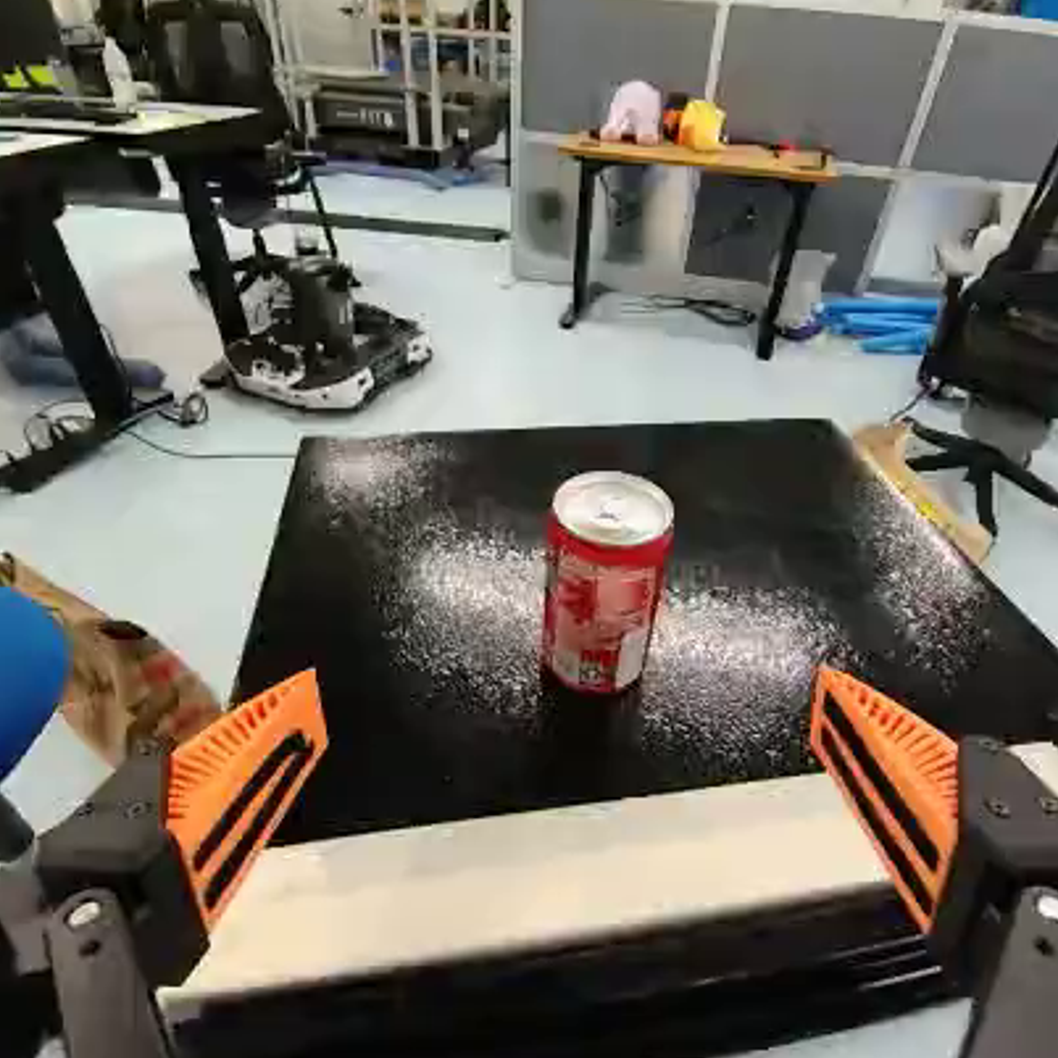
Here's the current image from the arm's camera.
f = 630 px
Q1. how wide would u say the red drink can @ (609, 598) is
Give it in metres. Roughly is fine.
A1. roughly 0.05 m

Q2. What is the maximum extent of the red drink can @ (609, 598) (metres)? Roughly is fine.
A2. roughly 0.12 m

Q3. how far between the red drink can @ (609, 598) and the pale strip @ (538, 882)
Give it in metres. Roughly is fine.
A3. roughly 0.12 m

